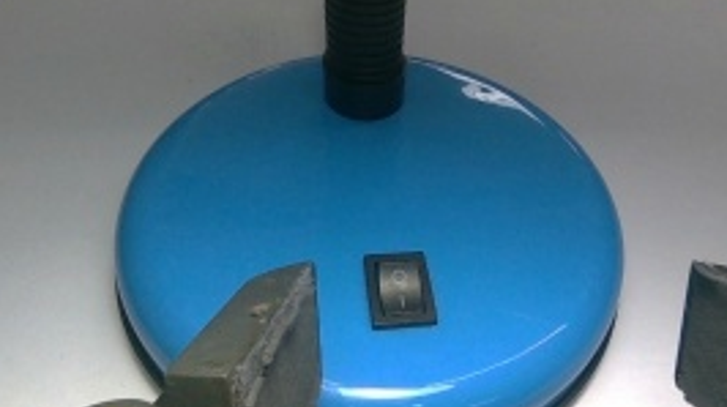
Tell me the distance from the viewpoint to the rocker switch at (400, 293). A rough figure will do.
14 centimetres
